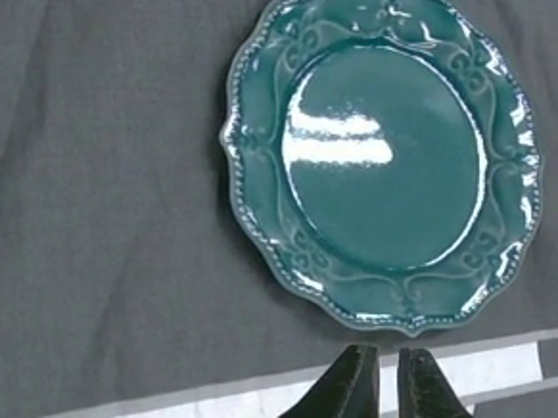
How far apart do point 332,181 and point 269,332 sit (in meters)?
0.09

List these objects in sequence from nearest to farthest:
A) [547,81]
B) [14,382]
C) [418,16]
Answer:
[14,382] < [418,16] < [547,81]

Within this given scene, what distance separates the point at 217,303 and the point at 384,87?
0.523 ft

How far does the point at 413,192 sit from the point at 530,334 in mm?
122

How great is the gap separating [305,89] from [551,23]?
0.640 feet

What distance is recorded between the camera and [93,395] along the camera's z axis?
360 millimetres

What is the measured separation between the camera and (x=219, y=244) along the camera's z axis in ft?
1.29

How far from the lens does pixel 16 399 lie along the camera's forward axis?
0.35 m

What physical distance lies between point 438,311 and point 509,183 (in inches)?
3.93

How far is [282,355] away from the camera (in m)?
0.40

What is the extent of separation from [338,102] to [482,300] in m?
0.14

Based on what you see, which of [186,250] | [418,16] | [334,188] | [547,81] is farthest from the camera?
[547,81]

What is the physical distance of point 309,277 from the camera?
15.58 inches

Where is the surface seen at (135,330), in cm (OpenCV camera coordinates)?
(-6.7, 5.9, 37.1)

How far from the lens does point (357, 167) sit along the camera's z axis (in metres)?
0.43

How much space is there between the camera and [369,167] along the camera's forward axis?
1.408 ft

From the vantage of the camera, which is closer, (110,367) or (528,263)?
(110,367)

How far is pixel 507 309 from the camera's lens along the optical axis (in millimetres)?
454

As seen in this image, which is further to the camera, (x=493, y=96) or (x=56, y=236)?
(x=493, y=96)

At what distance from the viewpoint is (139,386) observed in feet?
1.21

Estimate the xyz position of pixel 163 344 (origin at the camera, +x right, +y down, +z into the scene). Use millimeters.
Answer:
(-55, 66, 375)

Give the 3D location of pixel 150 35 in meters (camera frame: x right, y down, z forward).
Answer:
(-0.061, -0.084, 0.395)
